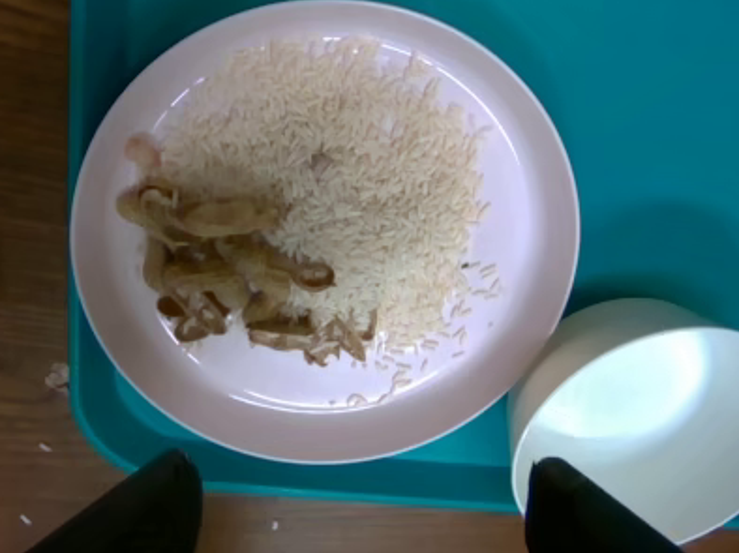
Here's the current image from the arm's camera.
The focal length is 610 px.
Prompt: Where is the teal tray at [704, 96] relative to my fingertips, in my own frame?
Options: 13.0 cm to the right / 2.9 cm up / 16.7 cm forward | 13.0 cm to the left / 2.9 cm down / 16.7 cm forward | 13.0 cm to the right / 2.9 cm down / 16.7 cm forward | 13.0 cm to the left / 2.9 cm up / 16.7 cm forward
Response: 13.0 cm to the right / 2.9 cm up / 16.7 cm forward

